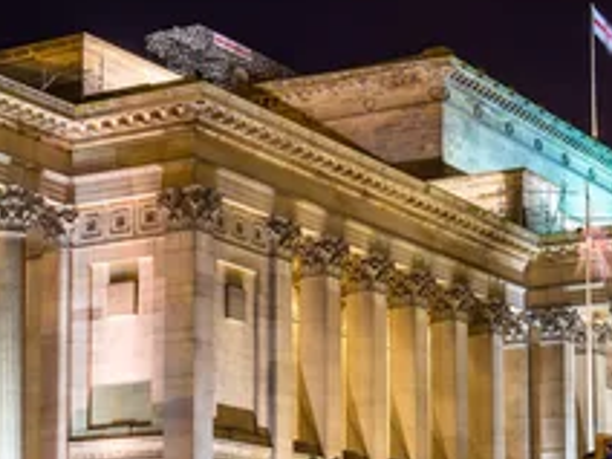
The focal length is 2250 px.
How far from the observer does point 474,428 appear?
7432cm

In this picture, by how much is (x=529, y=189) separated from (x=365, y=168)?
12406 millimetres

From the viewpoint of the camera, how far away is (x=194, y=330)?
57496 millimetres

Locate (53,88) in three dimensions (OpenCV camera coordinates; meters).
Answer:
(-6.79, -3.81, 60.43)

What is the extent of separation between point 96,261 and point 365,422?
11.1 m

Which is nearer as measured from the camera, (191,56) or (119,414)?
(119,414)

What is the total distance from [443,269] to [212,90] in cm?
1595

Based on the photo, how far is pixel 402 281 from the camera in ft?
227

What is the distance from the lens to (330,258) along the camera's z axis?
213ft

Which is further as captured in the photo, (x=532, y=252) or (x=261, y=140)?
(x=532, y=252)

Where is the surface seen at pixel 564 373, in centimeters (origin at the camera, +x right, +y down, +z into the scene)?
(874, 489, 7668)

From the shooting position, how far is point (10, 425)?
185ft

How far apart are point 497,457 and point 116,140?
2071 cm

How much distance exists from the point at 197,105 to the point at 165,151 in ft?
4.96

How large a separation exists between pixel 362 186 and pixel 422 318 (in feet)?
16.9

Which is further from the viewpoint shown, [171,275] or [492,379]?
[492,379]

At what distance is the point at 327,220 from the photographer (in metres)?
65.5

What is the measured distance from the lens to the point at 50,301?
5957cm

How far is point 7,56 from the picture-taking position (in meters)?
61.8

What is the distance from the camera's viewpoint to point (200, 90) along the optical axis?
58.0 metres

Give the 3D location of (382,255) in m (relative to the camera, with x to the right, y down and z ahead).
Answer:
(2.30, 0.78, 68.05)
